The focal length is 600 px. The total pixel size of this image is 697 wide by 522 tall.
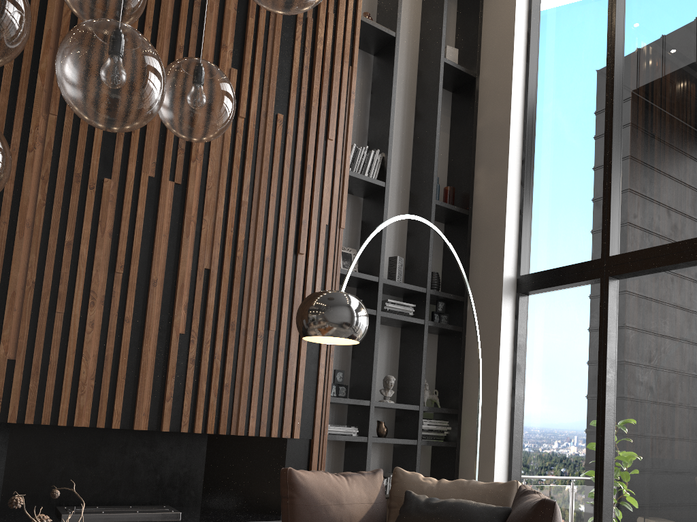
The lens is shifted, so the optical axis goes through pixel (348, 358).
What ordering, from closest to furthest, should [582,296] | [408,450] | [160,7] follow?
[160,7] → [582,296] → [408,450]

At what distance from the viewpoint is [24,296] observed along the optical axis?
3.38 metres

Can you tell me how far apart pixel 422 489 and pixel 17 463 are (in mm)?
2513

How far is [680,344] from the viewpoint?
4.02m

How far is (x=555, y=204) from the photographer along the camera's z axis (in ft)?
16.6

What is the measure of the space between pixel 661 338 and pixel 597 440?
850mm

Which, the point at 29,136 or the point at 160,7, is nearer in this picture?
the point at 29,136

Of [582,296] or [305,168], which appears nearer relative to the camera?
[305,168]

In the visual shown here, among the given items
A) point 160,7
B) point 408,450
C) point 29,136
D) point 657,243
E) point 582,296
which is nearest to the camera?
point 29,136

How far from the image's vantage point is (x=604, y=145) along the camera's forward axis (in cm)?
459

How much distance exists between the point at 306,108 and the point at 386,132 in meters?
0.90

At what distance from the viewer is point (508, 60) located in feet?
17.6

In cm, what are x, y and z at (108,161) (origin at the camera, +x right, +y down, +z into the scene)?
(-148, -121, 368)

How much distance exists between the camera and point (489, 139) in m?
5.45

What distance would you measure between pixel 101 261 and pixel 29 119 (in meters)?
0.89

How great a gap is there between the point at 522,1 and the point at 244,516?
5083mm

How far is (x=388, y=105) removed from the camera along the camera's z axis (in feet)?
16.8

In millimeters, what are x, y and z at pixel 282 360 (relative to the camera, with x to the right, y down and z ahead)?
(-470, 19, 4220)

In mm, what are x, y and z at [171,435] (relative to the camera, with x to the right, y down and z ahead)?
(-1262, 552, 4239)

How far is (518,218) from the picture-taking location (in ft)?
17.2

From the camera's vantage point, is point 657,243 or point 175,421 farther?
point 657,243

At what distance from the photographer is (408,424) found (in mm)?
5171

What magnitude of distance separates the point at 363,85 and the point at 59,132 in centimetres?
283
